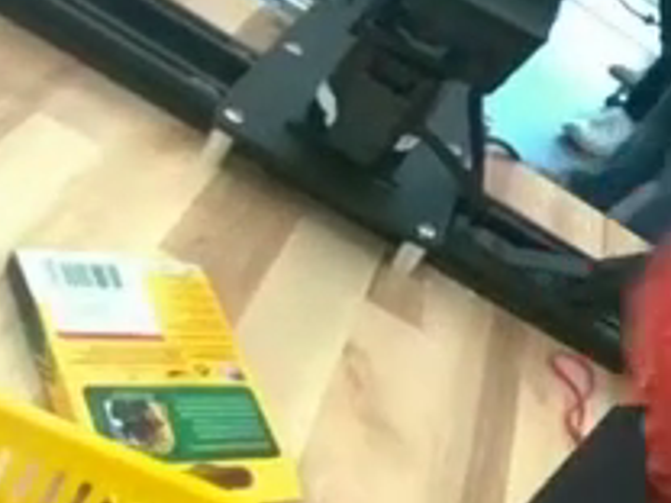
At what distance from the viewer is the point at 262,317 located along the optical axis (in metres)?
0.460

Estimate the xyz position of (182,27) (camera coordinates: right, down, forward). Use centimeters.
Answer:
(-7.6, -11.8, 59.0)

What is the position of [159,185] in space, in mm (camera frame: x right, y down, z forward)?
(-74, -29, 502)

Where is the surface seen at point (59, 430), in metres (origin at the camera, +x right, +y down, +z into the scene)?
(-0.067, 0.046, 0.291)

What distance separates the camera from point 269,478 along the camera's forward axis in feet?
1.232

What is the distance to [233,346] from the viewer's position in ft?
1.383

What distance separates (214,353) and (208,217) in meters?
0.101

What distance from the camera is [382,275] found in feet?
1.727

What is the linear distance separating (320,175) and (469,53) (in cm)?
9.5

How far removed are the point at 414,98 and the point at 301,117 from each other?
65mm

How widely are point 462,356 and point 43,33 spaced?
25.3 cm

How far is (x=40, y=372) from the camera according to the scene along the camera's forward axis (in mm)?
382

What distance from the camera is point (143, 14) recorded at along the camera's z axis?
1.923 ft

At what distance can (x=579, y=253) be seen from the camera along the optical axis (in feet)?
1.933

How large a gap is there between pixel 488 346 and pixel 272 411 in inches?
5.77

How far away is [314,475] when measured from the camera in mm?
401

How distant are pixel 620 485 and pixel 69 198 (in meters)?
0.404

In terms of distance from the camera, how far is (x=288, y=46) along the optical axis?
623mm
